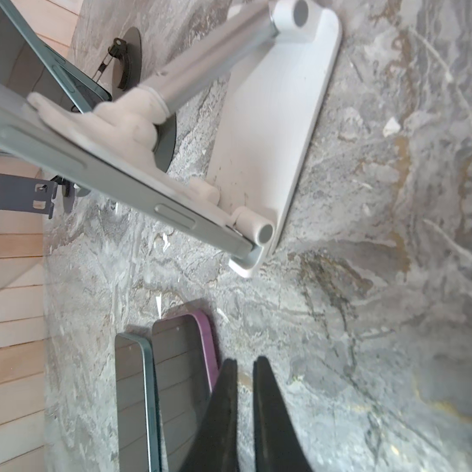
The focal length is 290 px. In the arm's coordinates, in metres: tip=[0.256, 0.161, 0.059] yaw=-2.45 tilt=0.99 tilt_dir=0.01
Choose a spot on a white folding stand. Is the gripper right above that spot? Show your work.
White folding stand: at (277, 41)
Going straight down, the gripper lands at: (322, 338)
Gap right in the picture ≈ -0.013 m
Gap up in the picture ≈ 0.129 m
Picture right, in the arm's axes = (cos(yaw), sin(yaw)) = (cos(-2.45), sin(-2.45)) = (-0.770, -0.638)
Picture up, in the arm's axes = (-sin(yaw), cos(yaw)) = (0.638, -0.770)
Move = gap right · picture right + gap up · picture up = -0.013 · (-0.770, -0.638) + 0.129 · (0.638, -0.770) = (0.092, -0.091) m
Goal = tip + move = (0.256, 0.161) + (0.092, -0.091) = (0.348, 0.070) m
Distance to move = √(0.092² + (-0.091)²) = 0.129 m
Lined up (within 0.02 m)? 0.129 ≥ 0.02, so no
